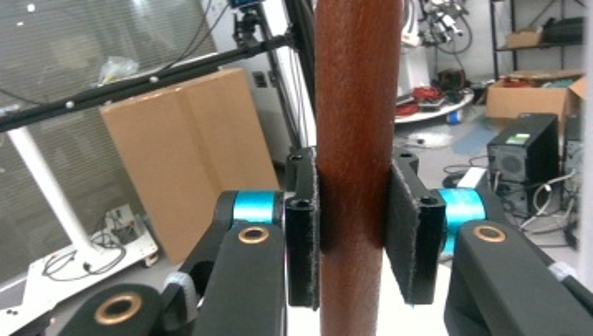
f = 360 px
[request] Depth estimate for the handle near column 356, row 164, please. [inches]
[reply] approx. 3.6 inches
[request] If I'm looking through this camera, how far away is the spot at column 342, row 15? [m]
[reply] approx. 0.078 meters
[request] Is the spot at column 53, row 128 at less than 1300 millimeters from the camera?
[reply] nope
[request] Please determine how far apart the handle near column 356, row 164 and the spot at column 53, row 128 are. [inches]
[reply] approx. 98.1 inches
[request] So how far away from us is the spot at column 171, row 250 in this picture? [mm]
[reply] approx. 1945 millimeters
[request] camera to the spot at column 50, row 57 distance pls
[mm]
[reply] approx. 2120 millimeters
